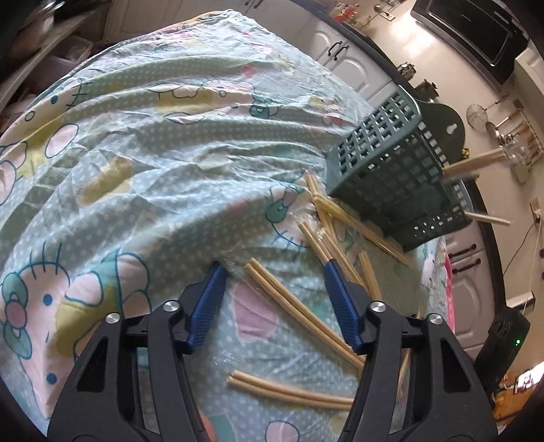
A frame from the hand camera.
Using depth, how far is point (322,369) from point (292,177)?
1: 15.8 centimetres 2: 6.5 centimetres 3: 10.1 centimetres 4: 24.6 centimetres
1: 15.8 centimetres
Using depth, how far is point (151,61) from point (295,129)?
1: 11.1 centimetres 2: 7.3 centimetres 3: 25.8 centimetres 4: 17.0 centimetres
4: 17.0 centimetres
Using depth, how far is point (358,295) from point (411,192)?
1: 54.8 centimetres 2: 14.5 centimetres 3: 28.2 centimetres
2: 14.5 centimetres
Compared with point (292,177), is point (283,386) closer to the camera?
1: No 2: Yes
2: Yes
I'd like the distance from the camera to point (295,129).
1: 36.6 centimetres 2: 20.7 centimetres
2: 20.7 centimetres
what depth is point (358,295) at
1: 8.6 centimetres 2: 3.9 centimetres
1: 8.6 centimetres
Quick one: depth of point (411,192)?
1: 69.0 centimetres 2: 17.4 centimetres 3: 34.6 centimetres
2: 17.4 centimetres
